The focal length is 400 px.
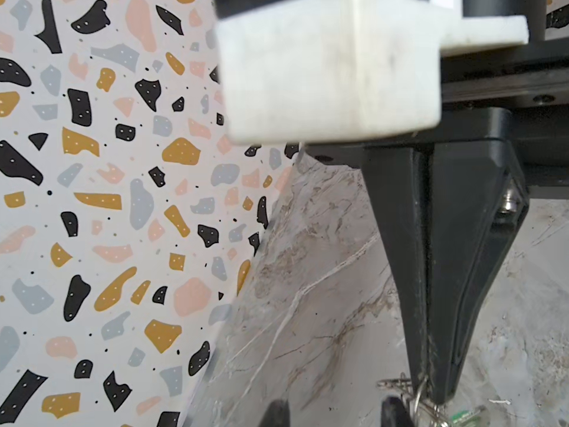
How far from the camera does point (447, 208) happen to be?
0.114m

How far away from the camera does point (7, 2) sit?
48.9 centimetres

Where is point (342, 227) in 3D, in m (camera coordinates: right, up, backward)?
(0.089, -0.021, -0.589)

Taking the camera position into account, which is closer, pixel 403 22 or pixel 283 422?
pixel 403 22

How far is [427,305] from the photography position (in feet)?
0.407

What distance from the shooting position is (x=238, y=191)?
27.76 inches

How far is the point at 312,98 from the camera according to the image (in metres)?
0.061

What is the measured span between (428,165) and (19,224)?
50.3 centimetres

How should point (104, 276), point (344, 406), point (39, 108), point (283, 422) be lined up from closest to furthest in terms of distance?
point (283, 422)
point (344, 406)
point (39, 108)
point (104, 276)

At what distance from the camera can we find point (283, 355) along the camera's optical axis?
0.533 metres

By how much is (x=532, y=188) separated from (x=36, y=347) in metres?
0.540

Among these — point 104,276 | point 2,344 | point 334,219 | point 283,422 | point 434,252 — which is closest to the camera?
point 283,422

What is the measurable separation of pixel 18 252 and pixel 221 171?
0.294 meters

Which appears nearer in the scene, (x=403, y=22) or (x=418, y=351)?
(x=403, y=22)

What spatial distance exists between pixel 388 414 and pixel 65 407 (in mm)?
541

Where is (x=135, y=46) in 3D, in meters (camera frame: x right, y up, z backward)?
(-0.209, 0.224, -0.590)

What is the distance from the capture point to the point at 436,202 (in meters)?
0.115

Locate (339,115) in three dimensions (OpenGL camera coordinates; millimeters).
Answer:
(9, 14, -60)

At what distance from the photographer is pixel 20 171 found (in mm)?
494

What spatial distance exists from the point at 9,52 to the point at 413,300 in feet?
1.786

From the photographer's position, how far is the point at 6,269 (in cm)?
48.1

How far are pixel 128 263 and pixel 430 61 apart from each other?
56.6 cm

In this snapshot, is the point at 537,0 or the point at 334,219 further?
the point at 334,219
